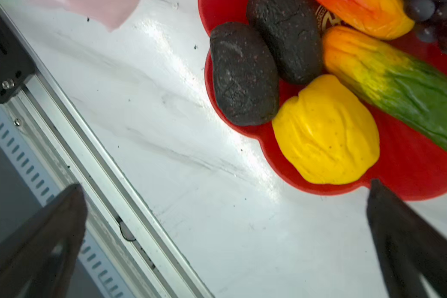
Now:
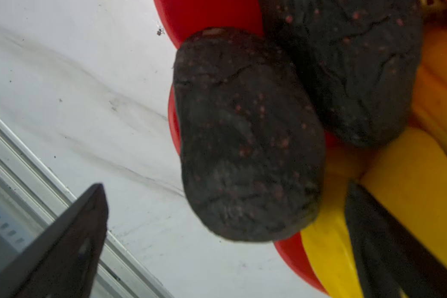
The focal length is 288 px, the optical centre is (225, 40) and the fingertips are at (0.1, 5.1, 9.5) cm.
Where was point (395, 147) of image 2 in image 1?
[316, 80]
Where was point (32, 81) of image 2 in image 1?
[112, 89]
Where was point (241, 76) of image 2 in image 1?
[238, 31]
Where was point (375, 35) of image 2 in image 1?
[292, 20]
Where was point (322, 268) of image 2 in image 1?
[281, 137]
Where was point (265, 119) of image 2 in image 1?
[247, 46]
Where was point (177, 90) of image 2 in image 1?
[211, 45]
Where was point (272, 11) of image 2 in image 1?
[251, 15]
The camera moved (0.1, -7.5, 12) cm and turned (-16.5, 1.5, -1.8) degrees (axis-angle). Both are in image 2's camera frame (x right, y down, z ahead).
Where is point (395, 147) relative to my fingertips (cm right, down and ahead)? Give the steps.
In image 1: (316, 80)
Lens distortion: small
Corrected for the turn = (316, 80) rotated by (16.5, -1.5, 1.8) degrees = (308, -1)
Parallax in y = -1 − 147 = -148 px
Pixels from centre = -1 − 40 = -41 px
Depth = (focal length × move down − pixels from centre × move ahead) ÷ parallax = (288 × (-7.5) − (-41) × 12) ÷ (-148) = (-2160 − (-492)) ÷ (-148) = -1668 ÷ (-148) = 11.3 cm
Right of the camera ≈ 6.7 cm
Down from the camera ≈ 3.9 cm
Offset = (right, down, depth) − fingertips = (6.7, 3.9, 11.3) − (0.1, 5.1, 9.5) = (6.6, -1.2, 1.8) cm
Would closing now pinch that exact spot? no
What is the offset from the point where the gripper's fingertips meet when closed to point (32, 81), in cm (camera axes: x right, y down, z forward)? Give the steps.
In image 1: (112, 89)
Lens distortion: small
Corrected for the turn = (112, 89) rotated by (16.5, -1.5, 1.8) degrees = (104, 2)
Parallax in y = 2 − 81 = -79 px
Pixels from centre = 2 − 40 = -38 px
Depth = (focal length × move down − pixels from centre × move ahead) ÷ parallax = (288 × (-7.5) − (-38) × 12) ÷ (-79) = (-2160 − (-456)) ÷ (-79) = -1704 ÷ (-79) = 21.6 cm
Right of the camera ≈ -14.5 cm
Down from the camera ≈ 2.9 cm
Offset = (right, down, depth) − fingertips = (-14.5, 2.9, 21.6) − (0.1, 5.1, 9.5) = (-14.6, -2.2, 12.1) cm
Would closing now pinch that exact spot? no
